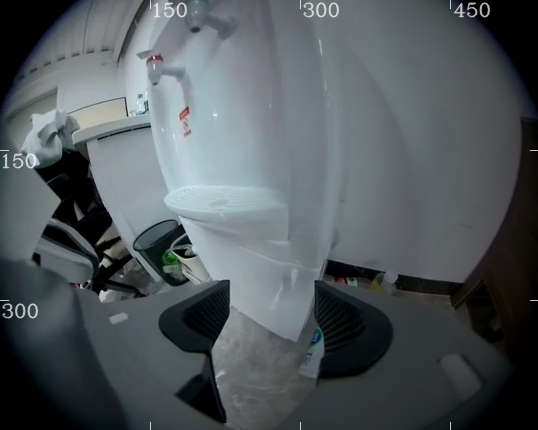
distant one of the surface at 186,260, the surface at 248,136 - The surface at 186,260.
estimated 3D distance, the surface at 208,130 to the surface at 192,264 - 0.409 m.
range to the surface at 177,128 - 0.152 m.
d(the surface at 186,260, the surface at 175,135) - 0.372 m.
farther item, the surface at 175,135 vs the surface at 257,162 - The surface at 175,135.
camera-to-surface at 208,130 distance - 0.126 m.
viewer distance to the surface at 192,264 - 0.376 m.
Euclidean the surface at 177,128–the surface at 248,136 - 0.153 m.
